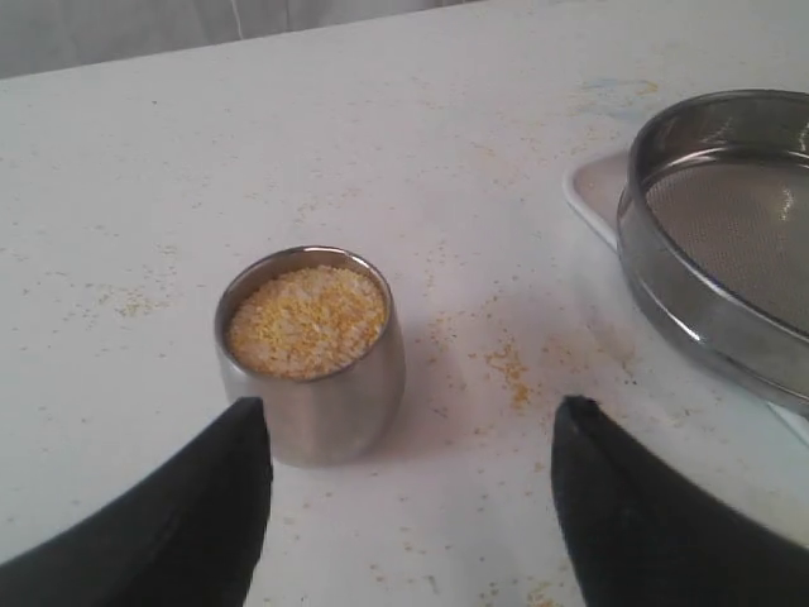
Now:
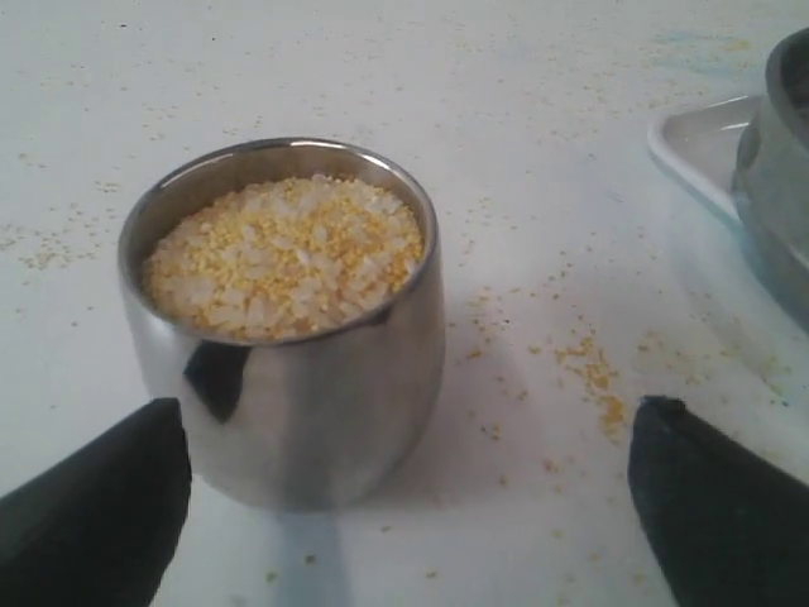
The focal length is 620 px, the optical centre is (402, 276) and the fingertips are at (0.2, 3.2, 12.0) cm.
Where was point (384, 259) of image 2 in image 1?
[363, 325]
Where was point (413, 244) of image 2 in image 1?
[380, 314]
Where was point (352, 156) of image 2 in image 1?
[342, 255]
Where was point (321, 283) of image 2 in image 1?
[328, 343]
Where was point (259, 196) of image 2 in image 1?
[288, 285]
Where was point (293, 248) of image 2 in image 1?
[311, 322]
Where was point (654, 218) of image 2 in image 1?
[563, 249]
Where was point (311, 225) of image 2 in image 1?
[320, 306]
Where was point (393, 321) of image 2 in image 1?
[370, 362]
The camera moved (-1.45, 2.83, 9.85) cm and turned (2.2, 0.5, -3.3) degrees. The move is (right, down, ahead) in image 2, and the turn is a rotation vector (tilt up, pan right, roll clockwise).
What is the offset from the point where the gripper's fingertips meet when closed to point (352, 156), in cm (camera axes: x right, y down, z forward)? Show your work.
Match in image 1: (342, 255)
Lens distortion: small
Without the rotation = (342, 255) rotated by (-2.2, -0.5, 3.3) degrees = (337, 275)
Parallax in y = 275 - 156 = 119 px
Pixels from centre = 275 - 276 = -1 px
Depth = (focal length * move down - pixels from centre * move ahead) / parallax = (620 * 2.83 - (-1) * 9.85) / 119 = (1754.6 - (-9.85)) / 119 = 1764.45 / 119 = 14.8 cm
Right of the camera = (x - centre x) * depth / focal length = (352 - 402) * 14.8 / 620 = -1.2 cm
Down from the camera = (y - centre y) * depth / focal length = (156 - 276) * 14.8 / 620 = -2.9 cm
Offset = (right, down, depth) - fingertips = (-1.2, -2.9, 14.8) - (0.2, 3.2, 12.0) = (-1.4, -6.1, 2.8) cm
Between the fingers? no
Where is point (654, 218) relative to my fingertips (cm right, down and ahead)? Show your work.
Match in image 1: (563, 249)
Lens distortion: small
Without the rotation = (563, 249) rotated by (-2.2, -0.5, 3.3) degrees = (558, 282)
Parallax in x = 558 - 654 = -96 px
Pixels from centre = 558 - 402 = 156 px
Depth = (focal length * move right - pixels from centre * move ahead) / parallax = (620 * (-1.45) - 156 * 9.85) / (-96) = (-899 - 1536.6) / (-96) = -2435.6 / (-96) = 25.4 cm
Right of the camera = (x - centre x) * depth / focal length = (654 - 402) * 25.4 / 620 = 10.3 cm
Down from the camera = (y - centre y) * depth / focal length = (218 - 276) * 25.4 / 620 = -2.4 cm
Offset = (right, down, depth) - fingertips = (10.3, -2.4, 25.4) - (0.2, 3.2, 12.0) = (10.1, -5.6, 13.4) cm
Between the fingers? no
